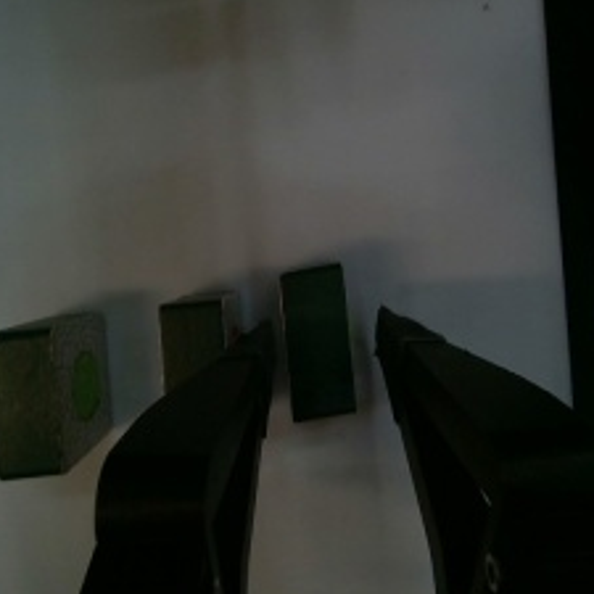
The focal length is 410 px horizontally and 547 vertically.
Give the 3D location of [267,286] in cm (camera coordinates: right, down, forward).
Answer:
(-1.1, -0.3, 16.2)

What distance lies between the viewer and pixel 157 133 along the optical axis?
15.9cm

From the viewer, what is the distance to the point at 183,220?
6.34 inches

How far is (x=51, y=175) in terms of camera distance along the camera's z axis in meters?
0.161

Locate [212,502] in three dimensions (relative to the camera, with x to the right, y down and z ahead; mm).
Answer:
(-15, 28, 75)

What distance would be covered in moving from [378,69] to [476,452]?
11.8 cm

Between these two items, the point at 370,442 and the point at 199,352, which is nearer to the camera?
the point at 199,352

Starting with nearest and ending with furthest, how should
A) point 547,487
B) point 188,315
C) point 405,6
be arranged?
point 547,487, point 188,315, point 405,6

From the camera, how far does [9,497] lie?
169mm

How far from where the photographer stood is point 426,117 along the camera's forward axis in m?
0.157

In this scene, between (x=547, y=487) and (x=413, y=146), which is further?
(x=413, y=146)

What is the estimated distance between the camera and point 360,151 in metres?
0.159

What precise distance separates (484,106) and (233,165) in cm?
9.9

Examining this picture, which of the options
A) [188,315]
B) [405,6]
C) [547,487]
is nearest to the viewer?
[547,487]

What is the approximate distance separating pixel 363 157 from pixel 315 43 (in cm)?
3.7

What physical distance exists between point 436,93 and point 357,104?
0.101 ft

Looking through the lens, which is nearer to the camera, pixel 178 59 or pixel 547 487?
pixel 547 487

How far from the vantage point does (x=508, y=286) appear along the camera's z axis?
6.34 inches

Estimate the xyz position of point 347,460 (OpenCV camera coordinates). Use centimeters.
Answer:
(2.0, 4.9, 16.6)

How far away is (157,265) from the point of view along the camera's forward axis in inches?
6.39

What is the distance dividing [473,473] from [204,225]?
0.117 meters

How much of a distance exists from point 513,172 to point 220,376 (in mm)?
128

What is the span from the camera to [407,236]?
0.160 metres
